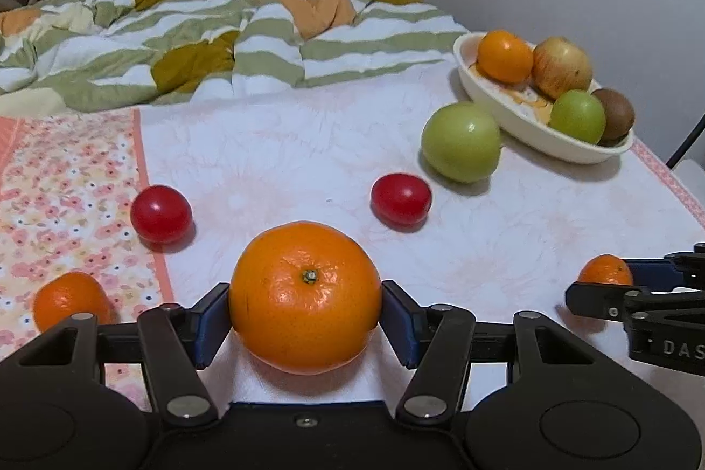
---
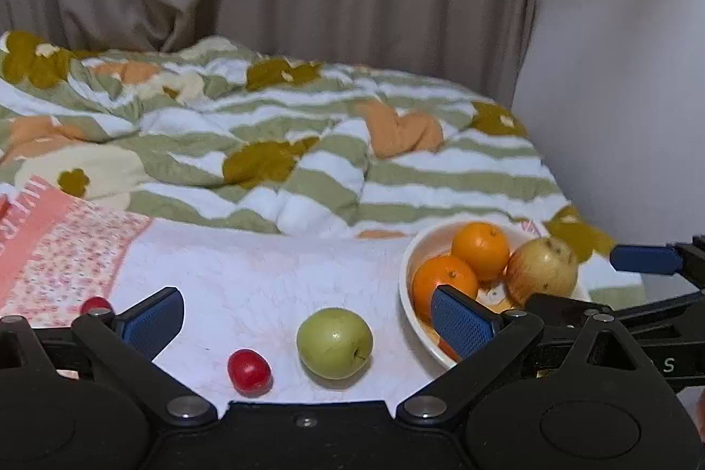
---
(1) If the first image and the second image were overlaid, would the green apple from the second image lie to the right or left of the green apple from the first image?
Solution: Left.
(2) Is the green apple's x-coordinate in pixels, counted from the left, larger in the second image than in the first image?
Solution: No.
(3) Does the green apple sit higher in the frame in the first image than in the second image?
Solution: Yes.
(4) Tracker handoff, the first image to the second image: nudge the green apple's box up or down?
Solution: Down.
